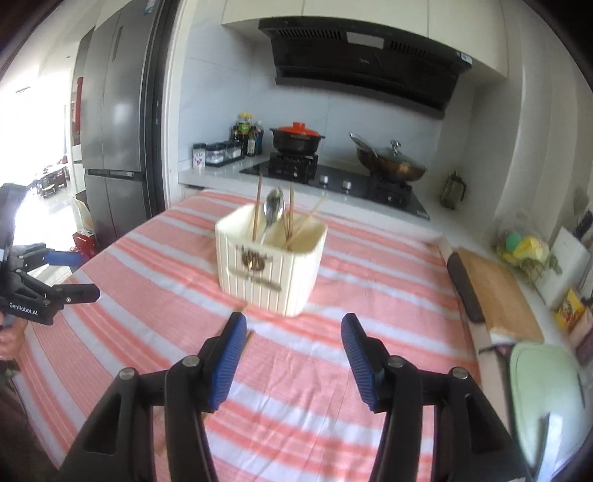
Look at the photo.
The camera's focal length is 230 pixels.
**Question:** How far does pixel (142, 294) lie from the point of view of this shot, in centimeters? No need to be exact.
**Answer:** 36

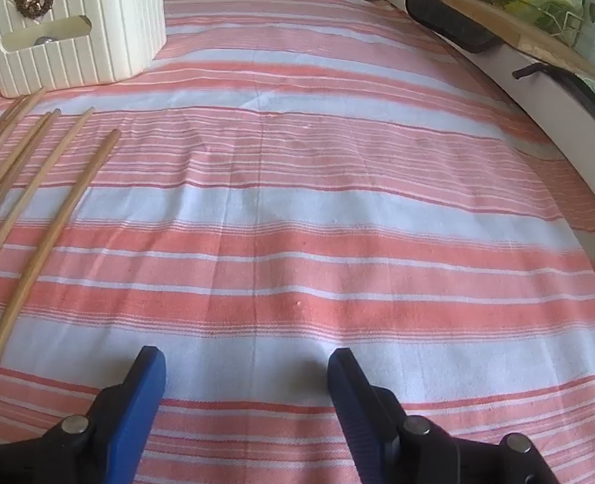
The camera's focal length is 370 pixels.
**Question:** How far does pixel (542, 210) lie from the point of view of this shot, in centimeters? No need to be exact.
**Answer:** 21

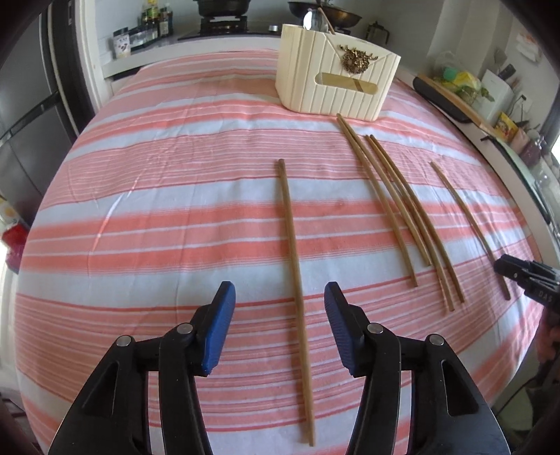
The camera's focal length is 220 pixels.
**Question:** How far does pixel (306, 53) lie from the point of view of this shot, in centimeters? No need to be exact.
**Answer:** 20

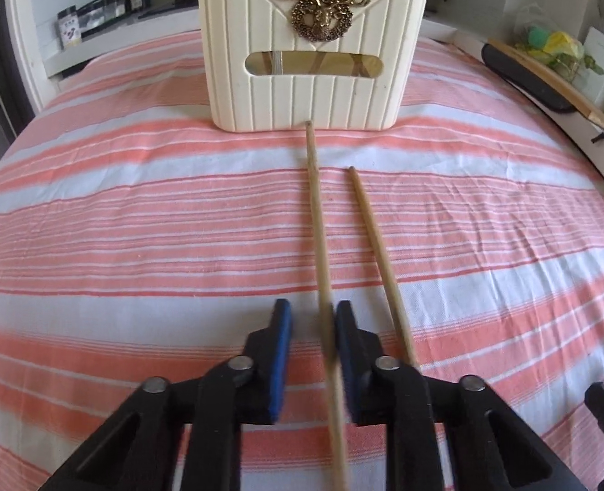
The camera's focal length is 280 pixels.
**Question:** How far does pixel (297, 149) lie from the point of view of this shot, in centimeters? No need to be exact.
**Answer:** 19

